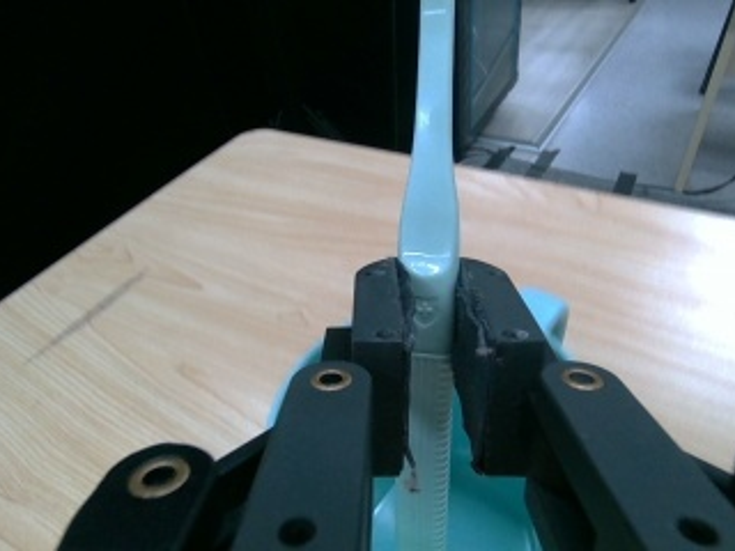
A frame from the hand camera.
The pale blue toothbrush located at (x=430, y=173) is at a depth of 9.8 centimetres.
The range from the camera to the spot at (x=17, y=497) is 24.1 centimetres.
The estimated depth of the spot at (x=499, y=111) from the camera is 185.2 centimetres.
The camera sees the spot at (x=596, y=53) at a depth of 214.5 centimetres.
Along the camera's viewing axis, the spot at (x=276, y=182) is 42.0 centimetres out.
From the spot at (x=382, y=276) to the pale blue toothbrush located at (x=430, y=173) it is 2.3 centimetres.
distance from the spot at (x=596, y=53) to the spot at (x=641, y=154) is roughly 87.0 centimetres
